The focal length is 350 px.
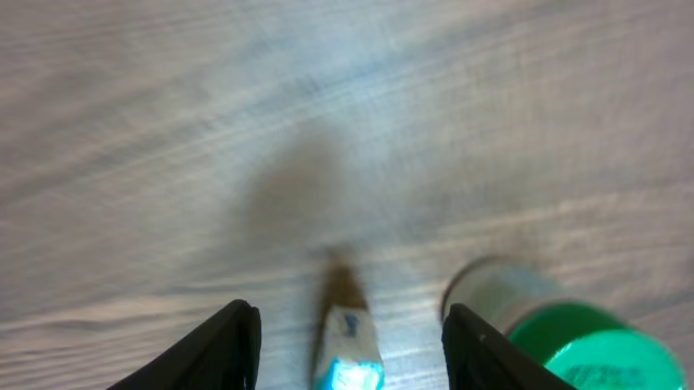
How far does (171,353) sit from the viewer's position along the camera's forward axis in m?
0.07

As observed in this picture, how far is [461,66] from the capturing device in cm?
19.9

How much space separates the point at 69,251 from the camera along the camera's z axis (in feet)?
0.63

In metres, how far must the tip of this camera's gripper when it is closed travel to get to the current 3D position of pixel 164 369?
0.05

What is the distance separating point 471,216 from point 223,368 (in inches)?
6.71

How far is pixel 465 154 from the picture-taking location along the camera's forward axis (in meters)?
0.21

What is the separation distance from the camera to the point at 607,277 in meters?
0.23

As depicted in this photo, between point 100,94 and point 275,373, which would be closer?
point 100,94

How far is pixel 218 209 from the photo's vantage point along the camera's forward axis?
0.648 ft

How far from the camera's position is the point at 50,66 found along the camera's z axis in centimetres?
18.0

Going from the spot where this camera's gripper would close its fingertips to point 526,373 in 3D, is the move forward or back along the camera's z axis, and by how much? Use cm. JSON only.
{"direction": "back", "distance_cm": 3.6}

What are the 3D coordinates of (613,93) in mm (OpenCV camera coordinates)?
(160, -61, 210)

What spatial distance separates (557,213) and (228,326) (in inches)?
8.26

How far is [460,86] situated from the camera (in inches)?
7.91

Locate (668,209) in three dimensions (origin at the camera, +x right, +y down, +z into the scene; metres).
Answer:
(0.206, 0.009, 0.224)

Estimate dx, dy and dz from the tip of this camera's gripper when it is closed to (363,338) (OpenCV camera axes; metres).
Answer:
(0.009, 0.042, 0.090)

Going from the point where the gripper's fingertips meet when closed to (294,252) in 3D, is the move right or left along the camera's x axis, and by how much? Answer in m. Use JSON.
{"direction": "left", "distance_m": 0.030}

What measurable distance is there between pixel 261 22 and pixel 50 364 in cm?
22.7

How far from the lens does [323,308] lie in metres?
0.21

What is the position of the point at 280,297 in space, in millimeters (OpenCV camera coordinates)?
(-40, 60, 208)

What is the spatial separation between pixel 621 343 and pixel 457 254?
0.09 m

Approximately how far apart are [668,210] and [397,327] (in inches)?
7.46

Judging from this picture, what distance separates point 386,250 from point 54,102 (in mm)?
196
